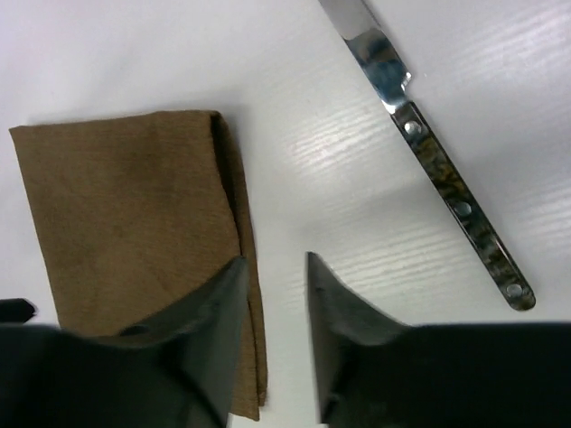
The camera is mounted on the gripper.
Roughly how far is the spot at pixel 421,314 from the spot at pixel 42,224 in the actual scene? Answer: about 35 cm
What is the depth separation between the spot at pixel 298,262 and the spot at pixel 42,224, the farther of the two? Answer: about 12 cm
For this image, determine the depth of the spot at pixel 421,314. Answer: about 20 cm
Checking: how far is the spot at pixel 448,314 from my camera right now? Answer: about 19 cm
